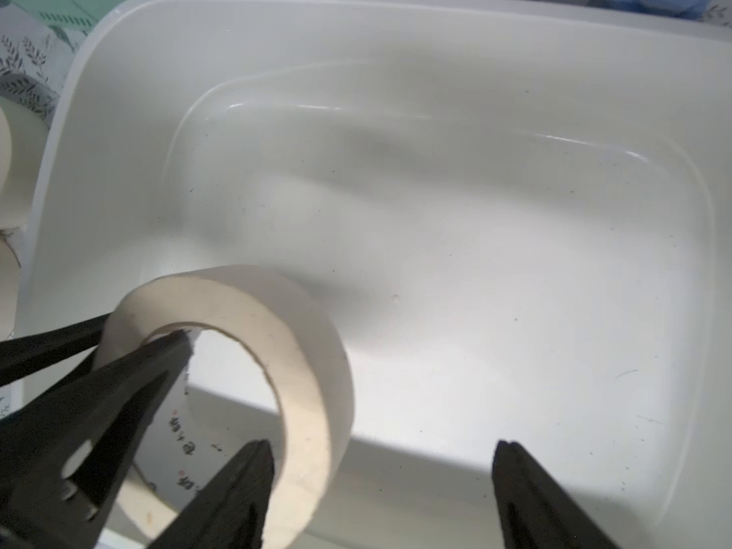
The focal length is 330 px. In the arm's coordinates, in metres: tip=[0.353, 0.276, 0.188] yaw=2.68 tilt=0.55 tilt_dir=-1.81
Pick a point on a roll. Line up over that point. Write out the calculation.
Roll: at (243, 301)
Where the gripper would land: (418, 354)
Offset right in the image: about -0.063 m
Offset up in the image: about 0.041 m
Image right, in the arm's axes = (cos(yaw), sin(yaw)) = (cos(2.68), sin(2.68)) = (-0.895, 0.445)
Image up, in the arm's axes = (-sin(yaw), cos(yaw)) = (-0.445, -0.895)
Move = offset right * image right + offset up * image up = -0.063 * (-0.895, 0.445) + 0.041 * (-0.445, -0.895) = (0.038, -0.065) m
Goal = tip + move = (0.353, 0.276) + (0.038, -0.065) = (0.391, 0.211) m
Length of the move = sqrt(0.038^2 + (-0.065)^2) = 0.075 m
Lined up before the move (within 0.02 m)? 0.075 >= 0.02, so no
